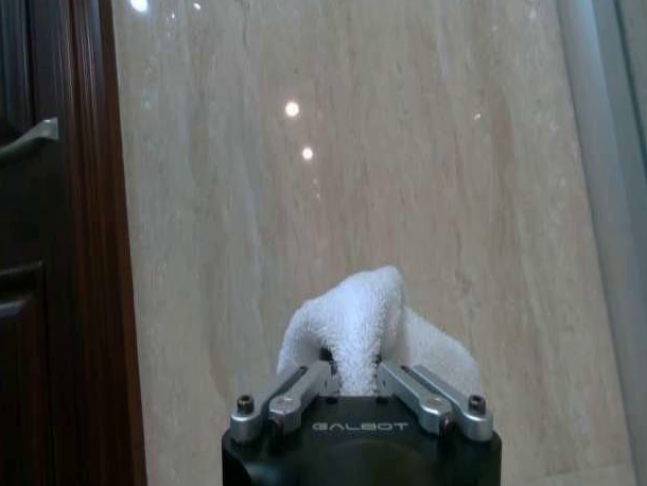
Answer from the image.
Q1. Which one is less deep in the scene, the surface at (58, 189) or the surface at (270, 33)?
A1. surface at (270, 33)

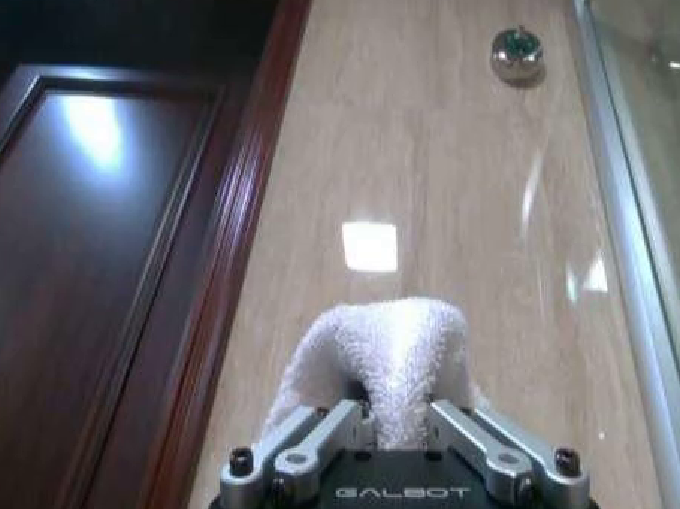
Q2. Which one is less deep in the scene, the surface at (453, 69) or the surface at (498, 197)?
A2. surface at (498, 197)

